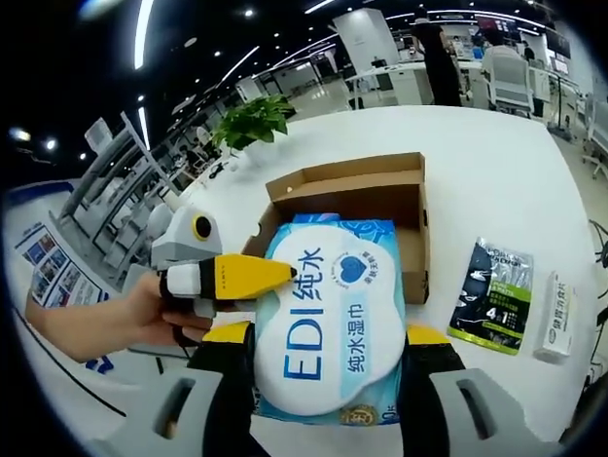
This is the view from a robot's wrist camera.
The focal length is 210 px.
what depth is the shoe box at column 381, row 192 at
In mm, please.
It's 310mm away.
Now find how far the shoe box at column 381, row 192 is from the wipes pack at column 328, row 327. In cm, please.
It's about 27.1cm.
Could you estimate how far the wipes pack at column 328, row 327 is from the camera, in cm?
8.8cm from the camera.
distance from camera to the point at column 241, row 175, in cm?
96.7cm, roughly.
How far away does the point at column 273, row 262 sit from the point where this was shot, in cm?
Somewhere near 11.3cm.
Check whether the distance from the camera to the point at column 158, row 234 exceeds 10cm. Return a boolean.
True
